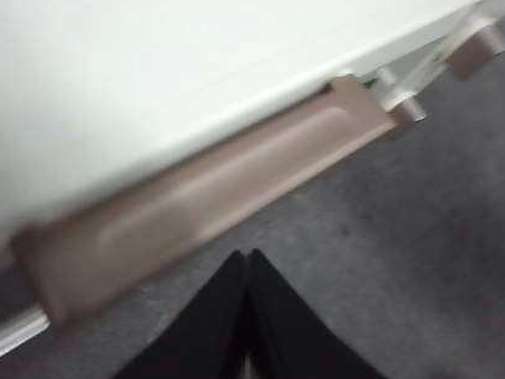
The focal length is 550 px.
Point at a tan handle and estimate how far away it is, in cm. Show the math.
Location: (203, 192)
Edge pixels: (33, 285), (386, 111)
Size in the image = √((386 − 33)² + (285 − 111)²) = 394 px
Physical size ≈ 13.3 cm
Distance = focal length × physical size / size in the image = 550 × 13.3 / 394 = 18.6 cm
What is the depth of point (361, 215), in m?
0.415
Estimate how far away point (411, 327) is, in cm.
38.4
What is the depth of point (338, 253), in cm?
39.4
